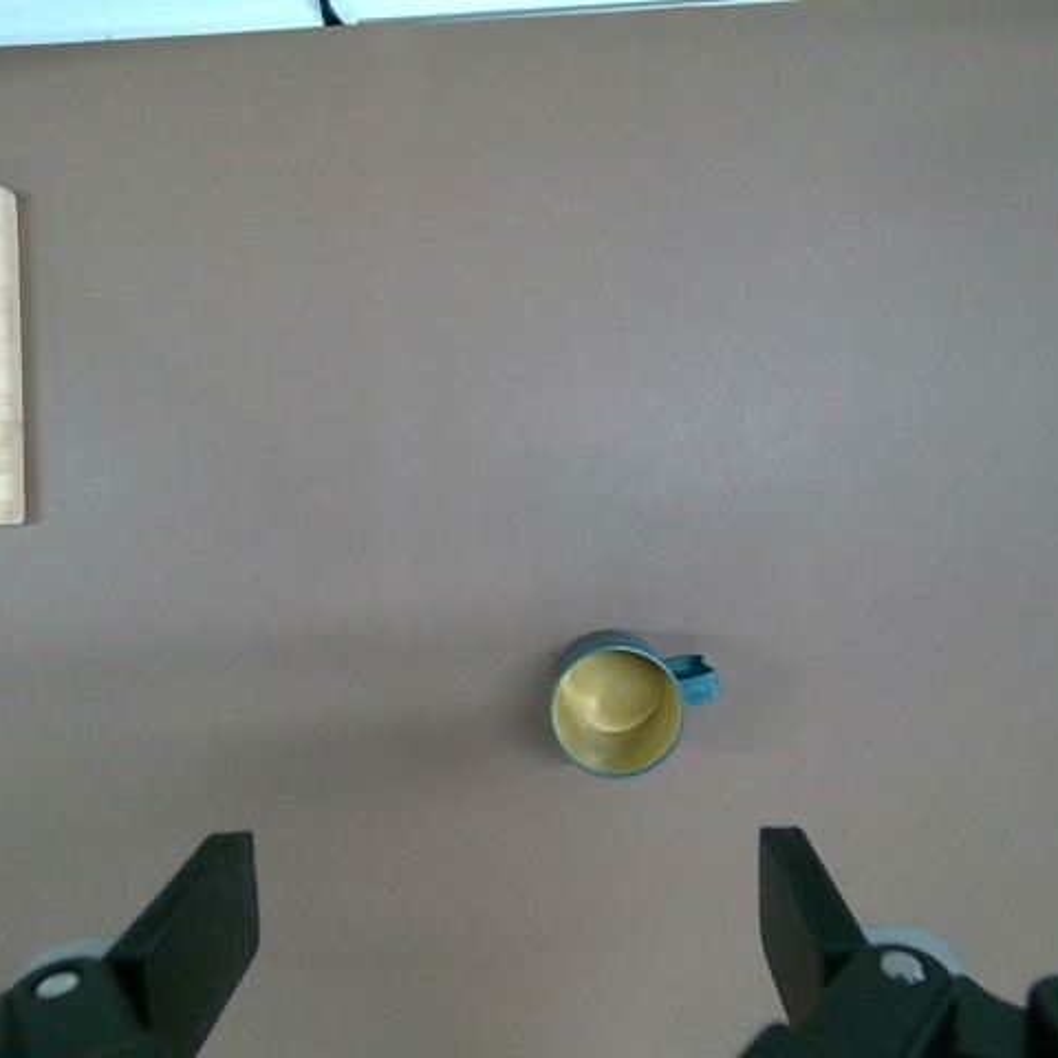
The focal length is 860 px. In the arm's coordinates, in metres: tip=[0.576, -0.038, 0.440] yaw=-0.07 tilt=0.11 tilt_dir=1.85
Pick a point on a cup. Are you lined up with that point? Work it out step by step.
Cup: pixel (620, 699)
Where the gripper would land: (569, 609)
Offset right in the picture ≈ 0.035 m
Offset up in the picture ≈ -0.063 m
Picture right, in the arm's axes = (cos(yaw), sin(yaw)) = (cos(-0.07), sin(-0.07)) = (0.998, -0.070)
Picture up, in the arm's axes = (-sin(yaw), cos(yaw)) = (0.070, 0.998)
Move = offset right · picture right + offset up · picture up = 0.035 · (0.998, -0.070) + (-0.063) · (0.070, 0.998) = (0.031, -0.065) m
Goal = tip + move = (0.576, -0.038) + (0.031, -0.065) = (0.607, -0.103) m
Distance to move = √(0.031² + (-0.065)²) = 0.072 m
Lined up (within 0.02 m)? 0.072 ≥ 0.02, so no
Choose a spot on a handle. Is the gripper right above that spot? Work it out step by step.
Handle: pixel (699, 682)
Where the gripper would land: (569, 609)
Offset right in the picture ≈ 0.086 m
Offset up in the picture ≈ -0.043 m
Picture right, in the arm's axes = (cos(yaw), sin(yaw)) = (cos(-0.07), sin(-0.07)) = (0.998, -0.070)
Picture up, in the arm's axes = (-sin(yaw), cos(yaw)) = (0.070, 0.998)
Move = offset right · picture right + offset up · picture up = 0.086 · (0.998, -0.070) + (-0.043) · (0.070, 0.998) = (0.083, -0.049) m
Goal = tip + move = (0.576, -0.038) + (0.083, -0.049) = (0.659, -0.087) m
Distance to move = √(0.083² + (-0.049)²) = 0.096 m
Lined up (within 0.02 m)? 0.096 ≥ 0.02, so no
